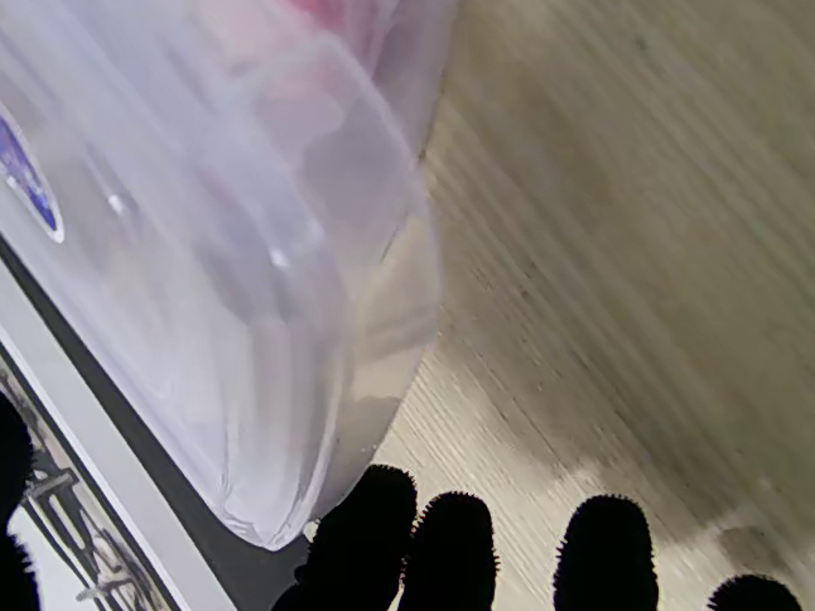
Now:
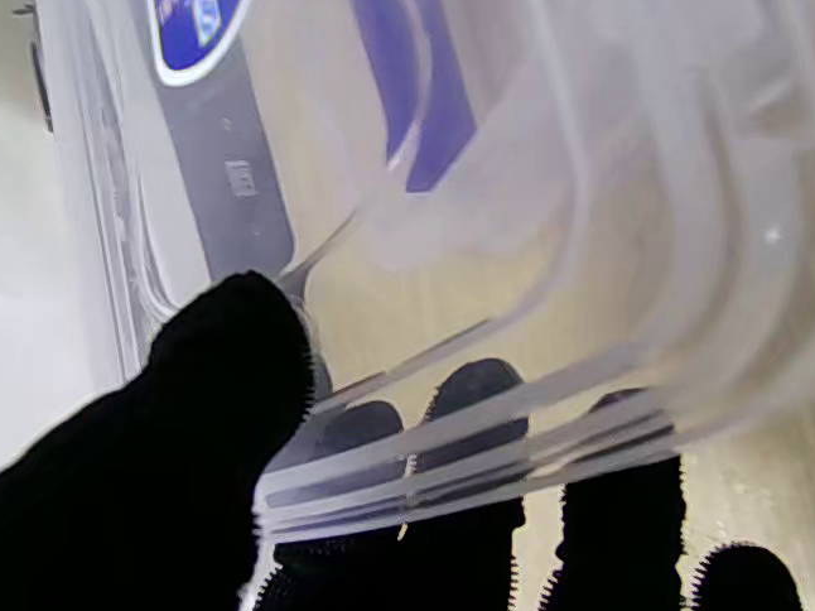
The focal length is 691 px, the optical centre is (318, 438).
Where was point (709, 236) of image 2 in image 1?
[431, 266]
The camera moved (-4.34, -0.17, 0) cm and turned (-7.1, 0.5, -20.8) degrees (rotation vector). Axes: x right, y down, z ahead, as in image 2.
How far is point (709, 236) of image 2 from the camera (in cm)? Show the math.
In image 1: (431, 266)
Lens distortion: small
Corrected for the turn = (431, 266) rotated by (7.1, -0.5, 20.8) degrees = (500, 227)
Parallax in x = 500 - 709 = -209 px
Pixels from centre = 500 - 318 = 182 px
Depth = (focal length · move right - pixels from centre · move ahead) / parallax = (691 · (-4.34) - 182 · 0) / (-209) = (-2998.94 - 0) / (-209) = -2998.94 / (-209) = 14.3 cm
